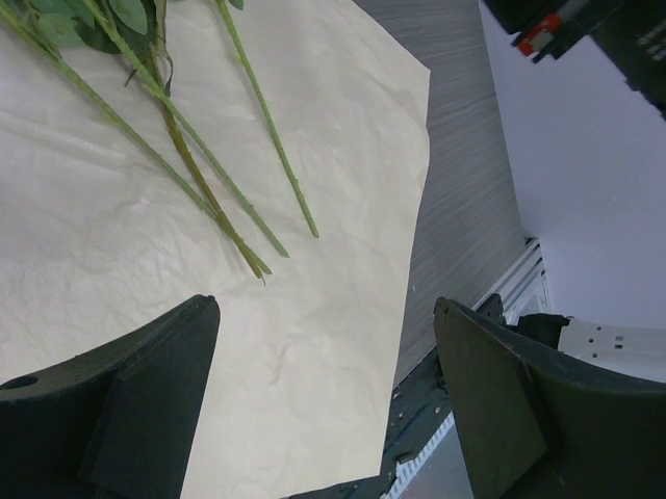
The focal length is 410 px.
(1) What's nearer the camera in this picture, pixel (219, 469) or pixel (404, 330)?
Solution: Pixel (219, 469) is nearer the lens.
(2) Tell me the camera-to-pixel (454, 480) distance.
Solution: Depth: 0.596 metres.
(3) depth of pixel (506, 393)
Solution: Somewhere near 0.088 metres.
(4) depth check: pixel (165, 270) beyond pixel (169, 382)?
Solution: Yes.
